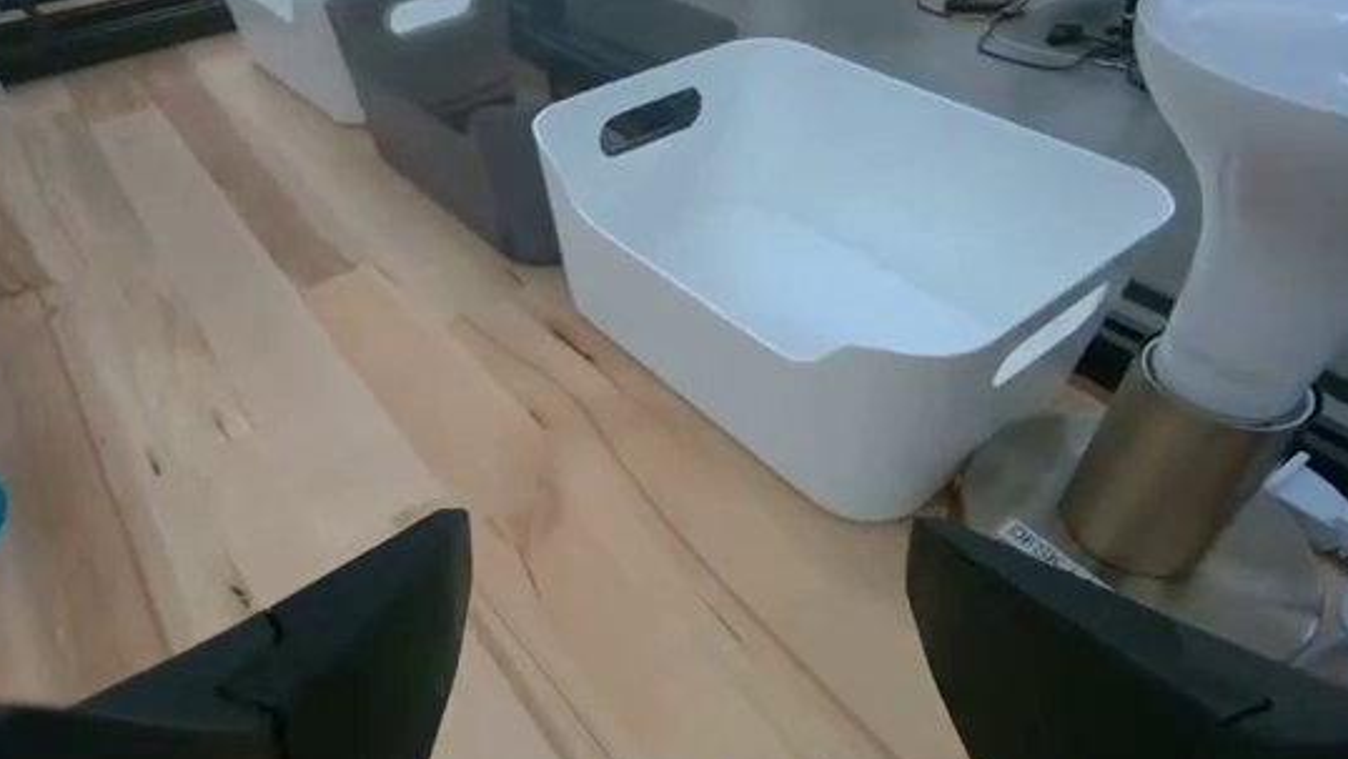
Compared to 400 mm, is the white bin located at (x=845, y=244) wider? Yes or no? No.
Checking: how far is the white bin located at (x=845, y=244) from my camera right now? 14.9 in.
